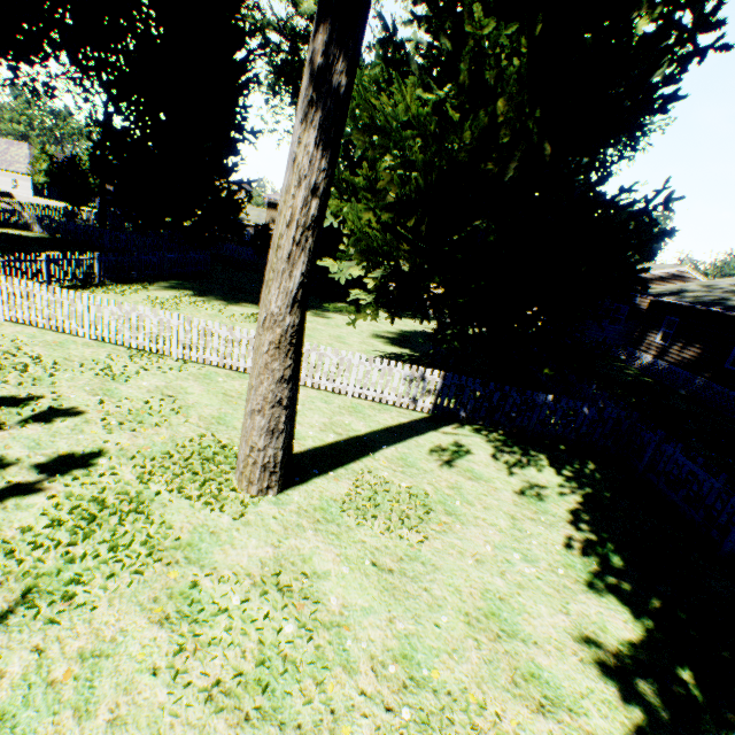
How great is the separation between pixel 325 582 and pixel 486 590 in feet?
7.27

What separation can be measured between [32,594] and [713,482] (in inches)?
426

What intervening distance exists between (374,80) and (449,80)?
108 inches

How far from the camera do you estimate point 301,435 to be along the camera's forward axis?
783cm

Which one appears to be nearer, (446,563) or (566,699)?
(566,699)

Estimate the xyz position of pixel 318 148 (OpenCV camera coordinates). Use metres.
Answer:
(-0.59, -2.64, 4.43)

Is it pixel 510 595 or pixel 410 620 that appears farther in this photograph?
pixel 510 595

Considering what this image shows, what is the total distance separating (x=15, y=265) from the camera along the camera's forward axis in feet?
42.2

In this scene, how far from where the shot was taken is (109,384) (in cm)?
827

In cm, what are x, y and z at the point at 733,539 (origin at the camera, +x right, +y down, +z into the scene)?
(655, 308, 658)

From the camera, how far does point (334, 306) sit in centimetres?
1134

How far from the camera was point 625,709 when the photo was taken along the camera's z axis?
12.9ft

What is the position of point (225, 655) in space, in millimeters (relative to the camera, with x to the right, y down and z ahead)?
(-1392, 2824, 3607)

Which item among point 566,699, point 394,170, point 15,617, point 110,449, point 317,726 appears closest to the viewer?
point 317,726

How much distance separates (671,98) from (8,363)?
1762 cm

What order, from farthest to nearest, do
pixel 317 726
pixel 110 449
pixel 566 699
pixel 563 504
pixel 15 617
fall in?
pixel 563 504 → pixel 110 449 → pixel 566 699 → pixel 15 617 → pixel 317 726

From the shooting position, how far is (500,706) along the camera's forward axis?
3711 millimetres

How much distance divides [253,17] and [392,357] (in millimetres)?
34884

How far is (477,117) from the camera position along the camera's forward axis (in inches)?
370

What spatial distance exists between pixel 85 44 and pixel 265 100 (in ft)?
75.4

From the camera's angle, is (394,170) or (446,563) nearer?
(446,563)

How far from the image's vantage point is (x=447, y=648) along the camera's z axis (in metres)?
4.16

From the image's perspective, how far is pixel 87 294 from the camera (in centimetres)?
991
